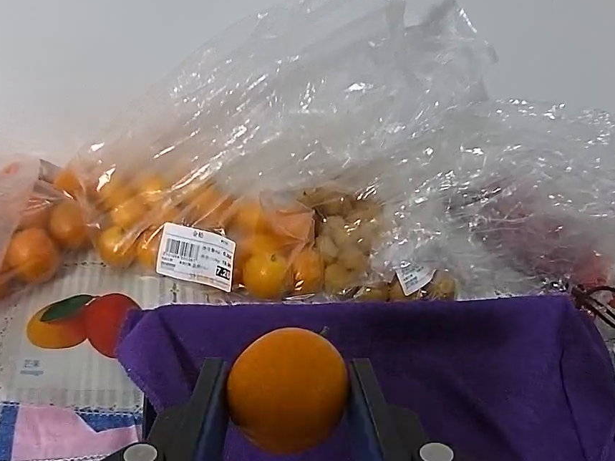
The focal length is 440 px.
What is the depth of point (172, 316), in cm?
25.0
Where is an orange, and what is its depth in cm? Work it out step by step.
Location: (287, 387)
Edges: (244, 434), (333, 346)
Size in pixels = sqrt((333 - 244)**2 + (434 - 346)**2) = 125 px
Real size ~ 3.1 cm
Distance from the camera = focal length * real size / size in pixels = 440 * 3.1 / 125 = 10.9 cm
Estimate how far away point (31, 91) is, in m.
0.284
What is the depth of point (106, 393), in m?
0.244
